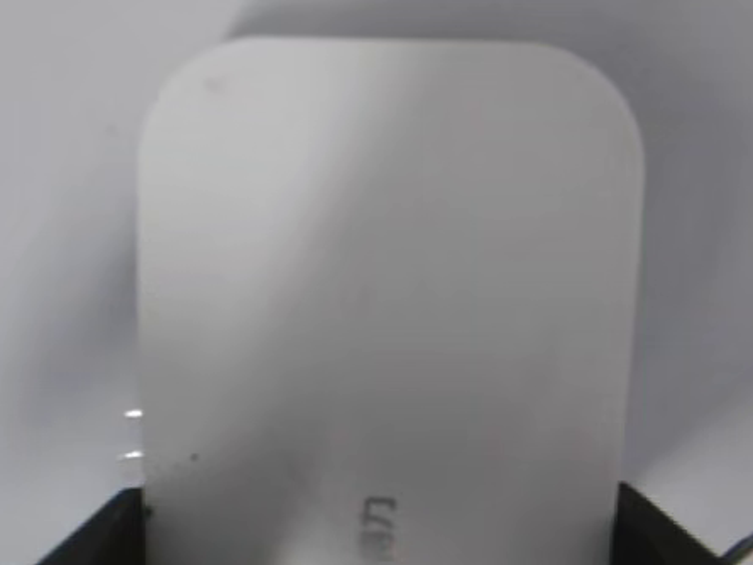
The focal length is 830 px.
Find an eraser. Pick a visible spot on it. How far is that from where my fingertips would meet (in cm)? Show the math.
Where the fingertips would meet: at (371, 542), depth ≈ 12.1 cm
Eraser: at (384, 418), depth ≈ 10.5 cm
Forward = object depth - fingertip depth = 10.5 - 12.1 = -1.6 cm
Right of the fingertips ≈ 0.2 cm
Down from the fingertips ≈ -1.9 cm
Distance = sqrt(forward^2 + right^2 + down^2) = sqrt((-1.6)^2 + 0.2^2 + (-1.9)^2) = 2.5 cm
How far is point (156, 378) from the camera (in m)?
0.10
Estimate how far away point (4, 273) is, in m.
0.14
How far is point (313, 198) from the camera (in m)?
0.10
